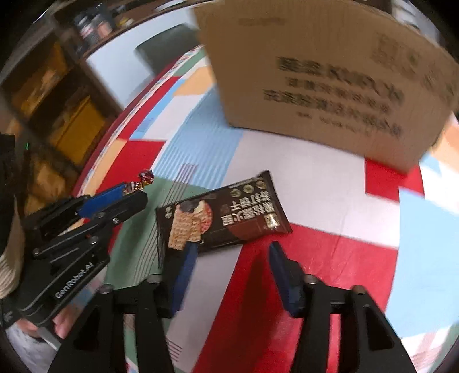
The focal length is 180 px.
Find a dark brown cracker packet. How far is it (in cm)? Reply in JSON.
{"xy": [243, 211], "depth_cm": 12.9}
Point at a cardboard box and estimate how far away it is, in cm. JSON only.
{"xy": [333, 73], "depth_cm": 9.0}
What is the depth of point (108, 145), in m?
0.251
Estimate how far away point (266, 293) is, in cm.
11.2
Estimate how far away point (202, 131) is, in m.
0.197
